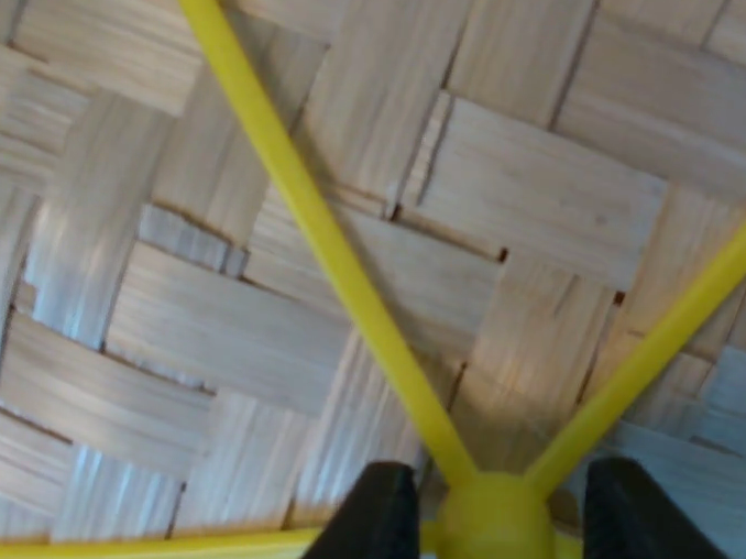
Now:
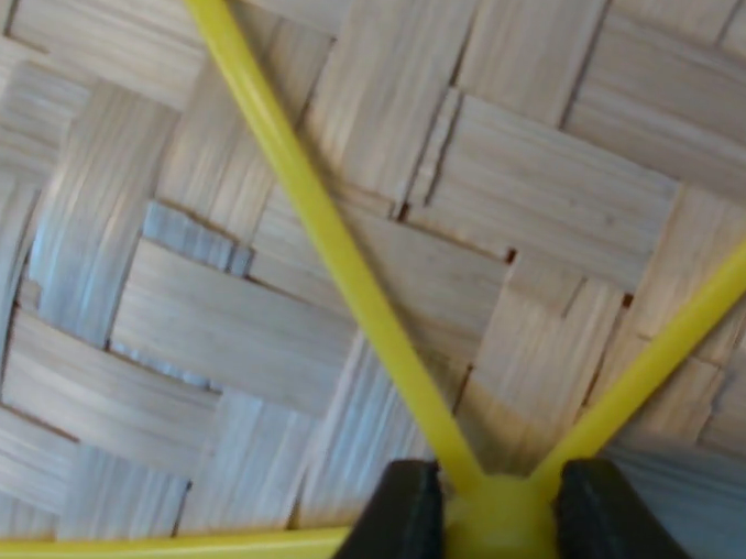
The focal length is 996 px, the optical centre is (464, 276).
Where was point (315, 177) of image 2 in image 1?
moved
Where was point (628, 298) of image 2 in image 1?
moved
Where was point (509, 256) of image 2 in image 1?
moved
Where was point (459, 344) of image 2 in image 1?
moved
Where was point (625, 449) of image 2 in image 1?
moved
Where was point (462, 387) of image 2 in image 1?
moved
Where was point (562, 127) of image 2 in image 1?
moved
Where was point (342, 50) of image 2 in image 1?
moved
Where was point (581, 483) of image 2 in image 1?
on the gripper
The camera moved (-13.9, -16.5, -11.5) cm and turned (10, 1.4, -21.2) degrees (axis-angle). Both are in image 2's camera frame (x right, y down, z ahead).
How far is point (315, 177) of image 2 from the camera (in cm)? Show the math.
Match in image 1: it moved, so can't triangulate
Depth by eye ≈ 12.2 cm
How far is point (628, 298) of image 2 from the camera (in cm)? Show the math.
Match in image 1: it moved, so can't triangulate
Depth by eye ≈ 12.6 cm
